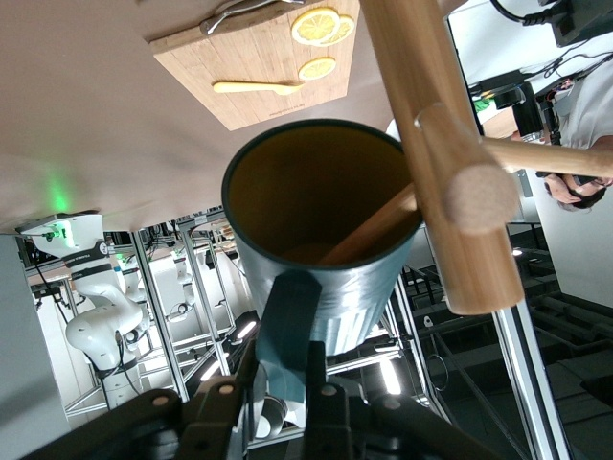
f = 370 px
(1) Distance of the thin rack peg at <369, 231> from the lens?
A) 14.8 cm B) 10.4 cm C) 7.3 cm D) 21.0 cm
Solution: A
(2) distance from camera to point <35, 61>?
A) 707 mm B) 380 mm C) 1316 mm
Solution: B
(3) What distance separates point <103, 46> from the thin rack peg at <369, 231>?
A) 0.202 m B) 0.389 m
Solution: B
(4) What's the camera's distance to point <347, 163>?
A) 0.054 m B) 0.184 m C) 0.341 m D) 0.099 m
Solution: B
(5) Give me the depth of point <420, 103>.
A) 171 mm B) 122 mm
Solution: B
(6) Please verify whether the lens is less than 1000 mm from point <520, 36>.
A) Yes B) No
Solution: A
